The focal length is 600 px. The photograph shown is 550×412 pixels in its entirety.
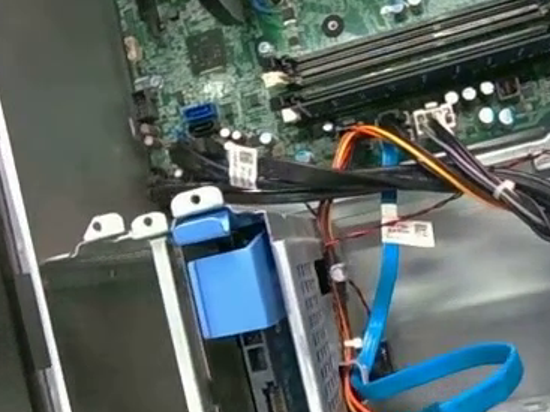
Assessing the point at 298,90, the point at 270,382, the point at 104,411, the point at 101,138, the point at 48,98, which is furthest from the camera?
the point at 298,90

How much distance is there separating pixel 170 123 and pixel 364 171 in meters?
0.133

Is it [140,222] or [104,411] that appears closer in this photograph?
[140,222]

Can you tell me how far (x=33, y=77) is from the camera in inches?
9.93

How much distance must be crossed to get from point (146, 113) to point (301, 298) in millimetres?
182

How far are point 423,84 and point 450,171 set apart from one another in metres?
0.064

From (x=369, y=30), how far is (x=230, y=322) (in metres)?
0.199

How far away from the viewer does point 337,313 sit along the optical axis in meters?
0.263

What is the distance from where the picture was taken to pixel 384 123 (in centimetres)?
29.4

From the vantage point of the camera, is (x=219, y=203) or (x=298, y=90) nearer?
(x=219, y=203)

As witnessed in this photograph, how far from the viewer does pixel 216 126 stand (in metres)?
0.338

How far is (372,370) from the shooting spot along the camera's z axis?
0.273 meters

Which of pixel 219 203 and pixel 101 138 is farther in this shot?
pixel 101 138

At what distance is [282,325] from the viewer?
19.9 cm

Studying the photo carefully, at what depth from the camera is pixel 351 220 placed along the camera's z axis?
13.25 inches

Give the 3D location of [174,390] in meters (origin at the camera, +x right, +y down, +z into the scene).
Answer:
(-0.053, 0.097, 0.309)

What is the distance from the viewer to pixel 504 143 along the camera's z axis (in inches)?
12.00

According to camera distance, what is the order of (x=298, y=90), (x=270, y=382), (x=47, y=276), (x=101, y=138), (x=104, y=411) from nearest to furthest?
(x=270, y=382), (x=47, y=276), (x=104, y=411), (x=101, y=138), (x=298, y=90)

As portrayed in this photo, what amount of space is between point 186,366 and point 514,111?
21.1cm

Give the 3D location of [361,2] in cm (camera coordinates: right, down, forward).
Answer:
(4.7, -10.8, 32.7)

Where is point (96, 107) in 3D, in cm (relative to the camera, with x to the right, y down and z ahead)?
(-8.8, -4.8, 30.6)

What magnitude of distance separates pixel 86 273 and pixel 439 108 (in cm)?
18.1

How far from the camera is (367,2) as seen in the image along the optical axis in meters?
0.326
